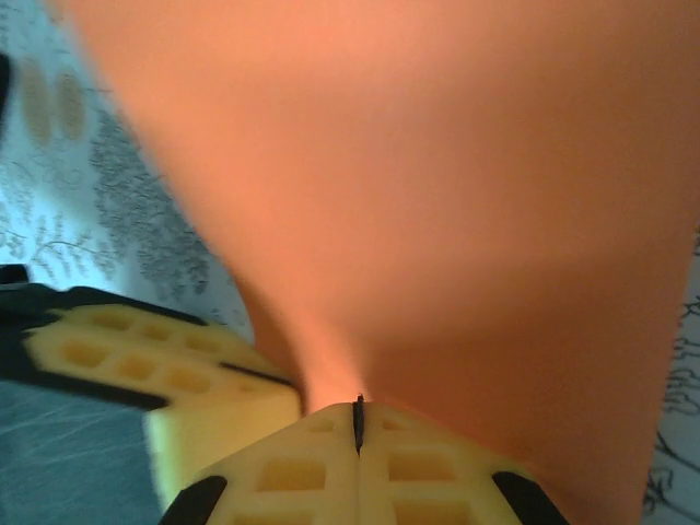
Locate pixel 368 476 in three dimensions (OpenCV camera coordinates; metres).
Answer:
(0.002, 0.031, 0.062)

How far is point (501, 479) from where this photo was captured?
60 millimetres

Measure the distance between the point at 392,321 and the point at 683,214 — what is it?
5.4 cm

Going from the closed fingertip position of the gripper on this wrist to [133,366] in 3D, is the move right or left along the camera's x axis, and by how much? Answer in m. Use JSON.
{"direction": "left", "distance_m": 0.052}

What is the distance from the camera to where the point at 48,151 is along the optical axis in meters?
0.200

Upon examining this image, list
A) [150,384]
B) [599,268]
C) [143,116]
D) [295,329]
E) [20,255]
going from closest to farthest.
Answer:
[599,268]
[150,384]
[295,329]
[143,116]
[20,255]

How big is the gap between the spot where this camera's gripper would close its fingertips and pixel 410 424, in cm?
1.9

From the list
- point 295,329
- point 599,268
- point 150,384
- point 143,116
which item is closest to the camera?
point 599,268

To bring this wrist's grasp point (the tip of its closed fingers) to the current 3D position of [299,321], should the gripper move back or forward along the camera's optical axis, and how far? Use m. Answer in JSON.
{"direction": "forward", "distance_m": 0.018}

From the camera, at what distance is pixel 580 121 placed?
2.51 inches

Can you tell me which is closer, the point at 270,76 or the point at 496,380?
the point at 496,380

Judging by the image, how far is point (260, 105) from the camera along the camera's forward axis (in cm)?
10.6

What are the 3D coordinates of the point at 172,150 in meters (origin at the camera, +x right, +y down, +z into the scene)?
(-0.057, -0.035, 0.134)

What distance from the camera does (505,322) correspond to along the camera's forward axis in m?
0.077

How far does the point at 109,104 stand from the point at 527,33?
147mm

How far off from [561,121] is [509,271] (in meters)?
0.026

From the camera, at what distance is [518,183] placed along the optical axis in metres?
0.071

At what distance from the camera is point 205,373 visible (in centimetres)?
10.4

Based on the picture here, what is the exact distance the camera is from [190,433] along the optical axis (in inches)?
3.46

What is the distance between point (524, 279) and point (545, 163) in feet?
0.064

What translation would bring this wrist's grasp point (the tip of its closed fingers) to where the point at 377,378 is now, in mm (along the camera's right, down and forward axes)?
(4, -9, 5)

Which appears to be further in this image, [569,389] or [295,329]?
[295,329]

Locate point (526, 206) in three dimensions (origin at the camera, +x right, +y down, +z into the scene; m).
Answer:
(0.029, -0.009, 0.071)

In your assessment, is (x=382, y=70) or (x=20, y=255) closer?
(x=382, y=70)

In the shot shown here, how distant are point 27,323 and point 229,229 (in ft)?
0.174

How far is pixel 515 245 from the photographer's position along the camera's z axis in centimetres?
7.3

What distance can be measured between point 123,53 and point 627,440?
173 millimetres
